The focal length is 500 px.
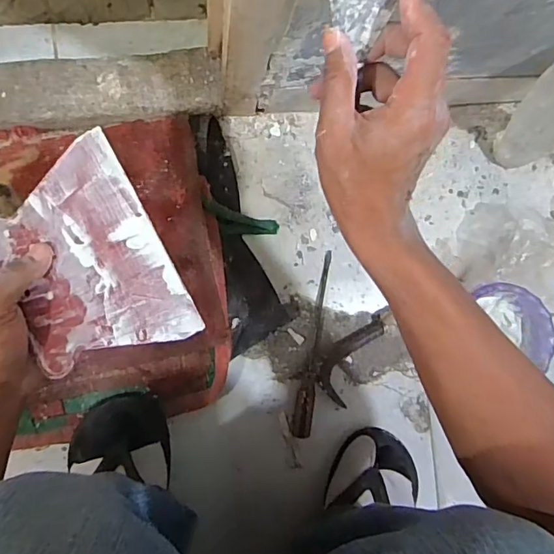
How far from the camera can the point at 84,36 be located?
1.878 ft

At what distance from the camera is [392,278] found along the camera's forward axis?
0.330 m

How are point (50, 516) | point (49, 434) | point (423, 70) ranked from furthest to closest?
1. point (49, 434)
2. point (423, 70)
3. point (50, 516)

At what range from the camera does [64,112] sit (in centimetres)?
53.2

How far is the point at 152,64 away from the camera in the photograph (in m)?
0.539

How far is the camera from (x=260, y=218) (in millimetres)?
599

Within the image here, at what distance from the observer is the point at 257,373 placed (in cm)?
59.6

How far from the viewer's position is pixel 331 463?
59.9 centimetres

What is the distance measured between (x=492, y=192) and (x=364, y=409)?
32.2cm

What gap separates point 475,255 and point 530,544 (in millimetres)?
427

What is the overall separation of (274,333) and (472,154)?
0.342m

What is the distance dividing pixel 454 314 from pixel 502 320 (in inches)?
13.57

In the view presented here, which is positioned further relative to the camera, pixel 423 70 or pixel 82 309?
pixel 82 309

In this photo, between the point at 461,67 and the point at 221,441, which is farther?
the point at 221,441

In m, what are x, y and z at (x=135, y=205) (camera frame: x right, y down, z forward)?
(-0.108, -0.054, 0.380)

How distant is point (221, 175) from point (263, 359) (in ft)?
0.736

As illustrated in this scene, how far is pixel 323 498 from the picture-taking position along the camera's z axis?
591mm

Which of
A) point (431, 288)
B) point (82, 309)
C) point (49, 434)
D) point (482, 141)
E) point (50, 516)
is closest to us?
point (50, 516)

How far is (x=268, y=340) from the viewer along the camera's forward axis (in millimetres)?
599

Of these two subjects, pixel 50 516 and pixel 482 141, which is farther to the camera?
pixel 482 141

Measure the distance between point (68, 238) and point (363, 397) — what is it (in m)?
0.393

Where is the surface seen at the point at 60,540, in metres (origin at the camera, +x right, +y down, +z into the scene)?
(-0.082, 0.100, 0.189)

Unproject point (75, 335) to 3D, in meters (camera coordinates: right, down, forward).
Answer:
(-0.151, 0.044, 0.374)
